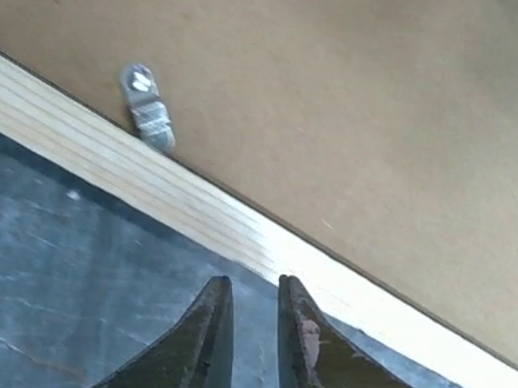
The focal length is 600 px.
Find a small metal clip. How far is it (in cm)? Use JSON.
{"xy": [140, 87], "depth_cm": 14.5}
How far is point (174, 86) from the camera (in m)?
0.149
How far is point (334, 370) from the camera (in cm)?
8.7
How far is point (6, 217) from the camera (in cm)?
15.2
